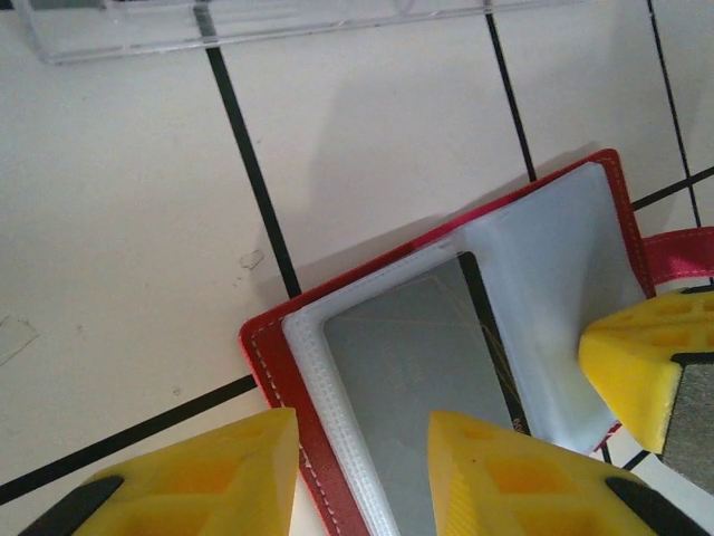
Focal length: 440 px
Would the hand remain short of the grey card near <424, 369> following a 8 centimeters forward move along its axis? no
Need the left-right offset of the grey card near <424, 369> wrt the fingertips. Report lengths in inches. Approximately 0.7 inches to the right.
